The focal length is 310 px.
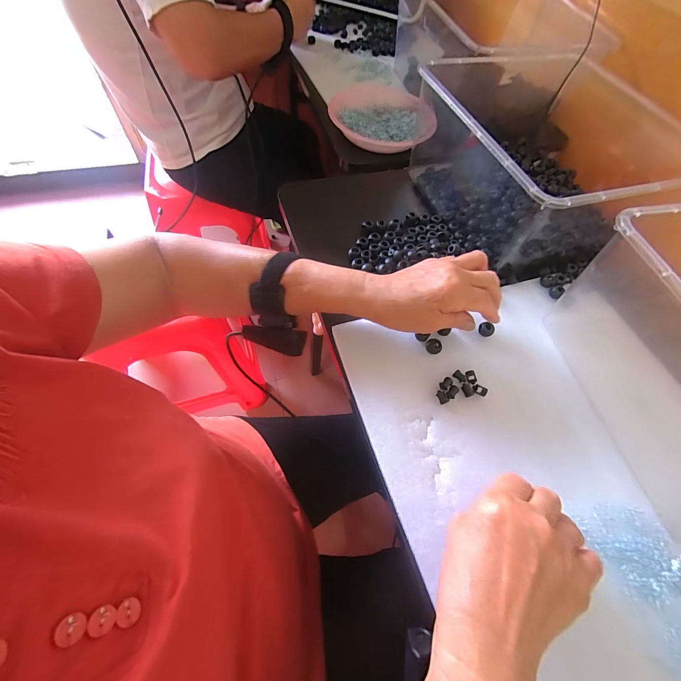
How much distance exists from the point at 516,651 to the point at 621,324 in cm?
39.0

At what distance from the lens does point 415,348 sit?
0.359 meters

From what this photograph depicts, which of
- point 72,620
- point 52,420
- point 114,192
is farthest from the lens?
point 114,192

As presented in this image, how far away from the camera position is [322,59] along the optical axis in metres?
0.722

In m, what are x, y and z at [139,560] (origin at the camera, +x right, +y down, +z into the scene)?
(-0.117, 0.128, 0.182)

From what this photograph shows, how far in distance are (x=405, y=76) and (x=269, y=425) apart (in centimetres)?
76.4

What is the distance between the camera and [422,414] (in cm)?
32.6

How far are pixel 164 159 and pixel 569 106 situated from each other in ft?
2.830

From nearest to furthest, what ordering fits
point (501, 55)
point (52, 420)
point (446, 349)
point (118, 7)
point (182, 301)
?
point (52, 420) < point (182, 301) < point (446, 349) < point (501, 55) < point (118, 7)

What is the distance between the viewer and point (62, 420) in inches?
7.47

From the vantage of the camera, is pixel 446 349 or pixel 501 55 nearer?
pixel 446 349

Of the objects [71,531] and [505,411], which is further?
[505,411]

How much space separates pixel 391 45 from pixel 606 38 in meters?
0.432

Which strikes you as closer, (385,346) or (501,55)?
(385,346)

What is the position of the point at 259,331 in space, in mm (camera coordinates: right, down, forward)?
(-92, -10, 352)

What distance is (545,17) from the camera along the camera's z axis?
0.641 m

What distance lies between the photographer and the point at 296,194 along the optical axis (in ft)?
1.687

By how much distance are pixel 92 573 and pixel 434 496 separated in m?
0.250

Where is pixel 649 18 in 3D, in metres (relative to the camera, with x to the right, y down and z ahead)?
(0.486, -0.507, 0.492)

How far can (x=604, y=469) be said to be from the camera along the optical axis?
0.308 meters

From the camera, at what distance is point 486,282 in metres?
0.310

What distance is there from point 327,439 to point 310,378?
623 millimetres

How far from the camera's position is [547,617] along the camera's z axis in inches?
7.39
